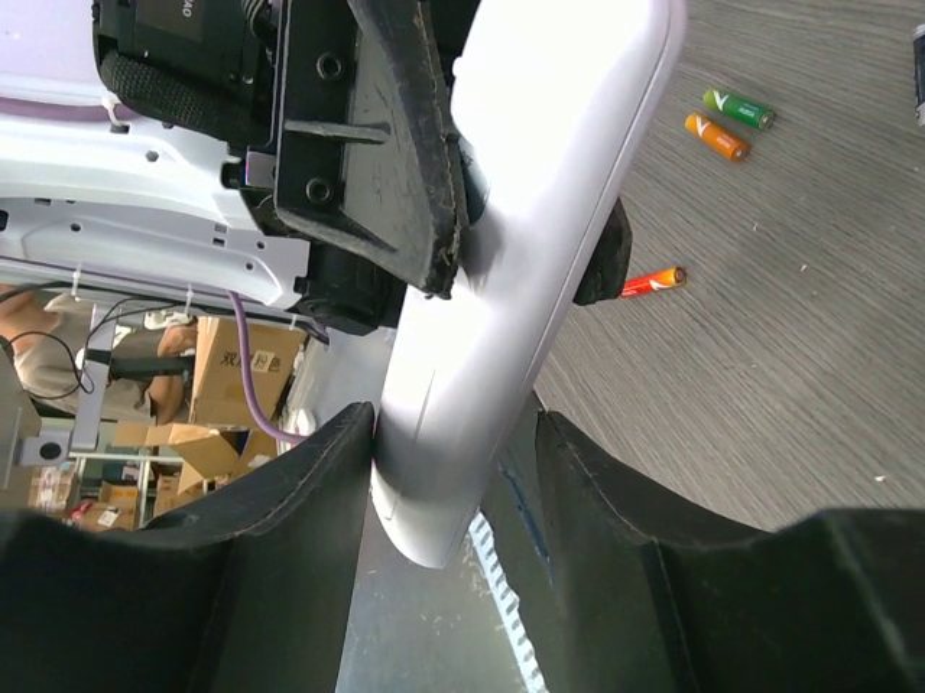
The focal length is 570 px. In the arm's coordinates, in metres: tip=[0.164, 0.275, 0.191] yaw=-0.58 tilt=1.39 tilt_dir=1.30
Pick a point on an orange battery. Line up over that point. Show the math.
Orange battery: at (716, 136)
Going straight down, the gripper lands at: (814, 466)
Gap right in the image ≈ -0.008 m
Gap up in the image ≈ 0.168 m
Image right, in the arm's axes = (cos(yaw), sin(yaw)) = (cos(-0.58), sin(-0.58)) = (0.836, -0.548)
Image up, in the arm's axes = (-sin(yaw), cos(yaw)) = (0.548, 0.836)
Move = gap right × image right + gap up × image up = -0.008 × (0.836, -0.548) + 0.168 × (0.548, 0.836) = (0.085, 0.145) m
Goal = tip + move = (0.164, 0.275) + (0.085, 0.145) = (0.249, 0.420) m
Distance to move = √(0.085² + 0.145²) = 0.168 m
Lined up already (within 0.02 m)? 0.168 ≥ 0.02, so no
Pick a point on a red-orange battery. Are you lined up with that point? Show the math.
Red-orange battery: at (649, 280)
Going straight down, the gripper lands at: (814, 466)
Gap right in the image ≈ -0.062 m
Gap up in the image ≈ 0.109 m
Image right, in the arm's axes = (cos(yaw), sin(yaw)) = (cos(-0.58), sin(-0.58)) = (0.836, -0.548)
Image up, in the arm's axes = (-sin(yaw), cos(yaw)) = (0.548, 0.836)
Move = gap right × image right + gap up × image up = -0.062 × (0.836, -0.548) + 0.109 × (0.548, 0.836) = (0.008, 0.125) m
Goal = tip + move = (0.164, 0.275) + (0.008, 0.125) = (0.172, 0.400) m
Distance to move = √(0.008² + 0.125²) = 0.125 m
Lined up (within 0.02 m)? 0.125 ≥ 0.02, so no
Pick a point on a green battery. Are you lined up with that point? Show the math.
Green battery: at (737, 110)
Going straight down, the gripper lands at: (814, 466)
Gap right in the image ≈ 0.006 m, ignoring height (the point only appears left of the landing spot because of the viewpoint)
Gap up in the image ≈ 0.175 m
Image right, in the arm's axes = (cos(yaw), sin(yaw)) = (cos(-0.58), sin(-0.58)) = (0.836, -0.548)
Image up, in the arm's axes = (-sin(yaw), cos(yaw)) = (0.548, 0.836)
Move = gap right × image right + gap up × image up = 0.006 × (0.836, -0.548) + 0.175 × (0.548, 0.836) = (0.101, 0.143) m
Goal = tip + move = (0.164, 0.275) + (0.101, 0.143) = (0.265, 0.418) m
Distance to move = √(0.101² + 0.143²) = 0.175 m
Lined up (within 0.02 m)? 0.175 ≥ 0.02, so no
